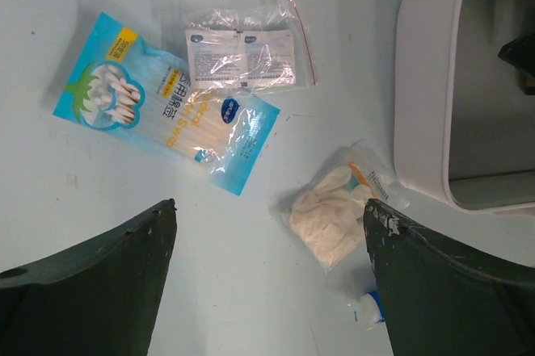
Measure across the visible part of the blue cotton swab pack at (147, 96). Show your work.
Actual span ~ 17.5 cm
Edge pixels: (77, 63), (260, 150)
Apparent span = sqrt((260 - 77)**2 + (150 - 63)**2) = 203 px
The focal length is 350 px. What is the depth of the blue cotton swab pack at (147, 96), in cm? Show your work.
Depth = focal length * actual span / apparent span = 350 * 17.5 / 203 = 30.2 cm
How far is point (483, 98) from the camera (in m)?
0.392
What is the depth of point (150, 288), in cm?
11.7
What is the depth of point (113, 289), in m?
0.091
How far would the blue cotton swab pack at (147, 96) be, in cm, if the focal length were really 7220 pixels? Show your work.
Depth = focal length * actual span / apparent span = 7220 * 17.5 / 203 = 622.4 cm
